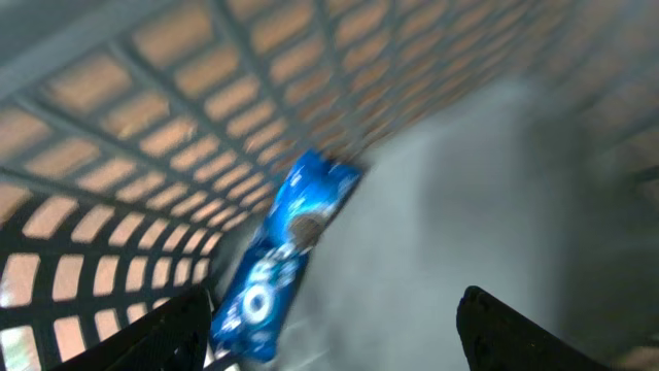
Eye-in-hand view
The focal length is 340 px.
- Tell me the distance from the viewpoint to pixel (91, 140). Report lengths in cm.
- approx. 14.0 centimetres
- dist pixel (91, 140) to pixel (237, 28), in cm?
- approx. 7.8 centimetres
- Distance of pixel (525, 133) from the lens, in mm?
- approx. 300 millimetres
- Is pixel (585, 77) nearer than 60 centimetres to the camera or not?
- yes
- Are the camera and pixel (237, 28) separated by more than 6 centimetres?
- yes
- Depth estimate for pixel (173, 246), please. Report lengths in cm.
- approx. 24.9 centimetres
